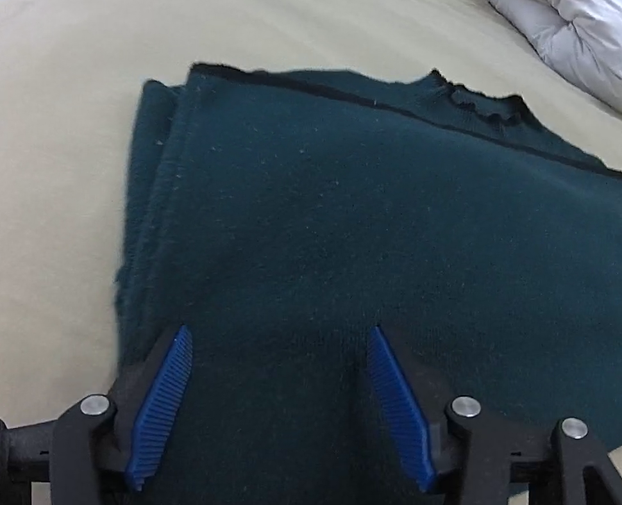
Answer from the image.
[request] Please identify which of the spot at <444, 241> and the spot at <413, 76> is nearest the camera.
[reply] spot at <444, 241>
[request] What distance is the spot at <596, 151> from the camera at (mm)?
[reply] 365
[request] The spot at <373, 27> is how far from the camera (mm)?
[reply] 377
